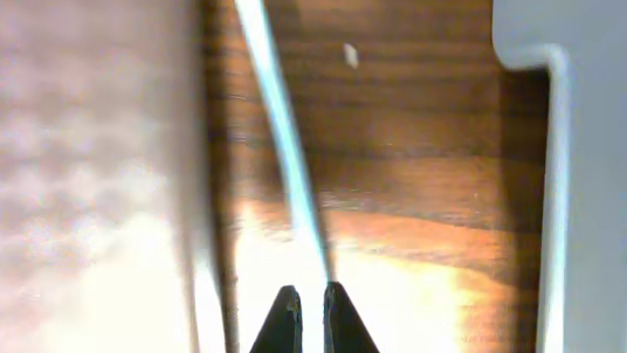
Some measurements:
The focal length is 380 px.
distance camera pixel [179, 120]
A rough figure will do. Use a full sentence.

The distance from the camera to pixel [179, 120] is 12 cm.

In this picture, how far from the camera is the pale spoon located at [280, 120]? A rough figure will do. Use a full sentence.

From the viewpoint of this photo, the pale spoon located at [280, 120] is 13 cm away.

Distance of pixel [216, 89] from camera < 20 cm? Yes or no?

Yes

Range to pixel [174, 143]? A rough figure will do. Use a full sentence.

The distance between the lens and pixel [174, 143] is 13 cm.

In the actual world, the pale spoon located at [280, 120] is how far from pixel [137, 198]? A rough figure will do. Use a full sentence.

Measured in 3D, the distance from the pale spoon located at [280, 120] to pixel [137, 198] is 5 cm.

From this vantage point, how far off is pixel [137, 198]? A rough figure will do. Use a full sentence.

The distance from the camera to pixel [137, 198] is 13 cm.

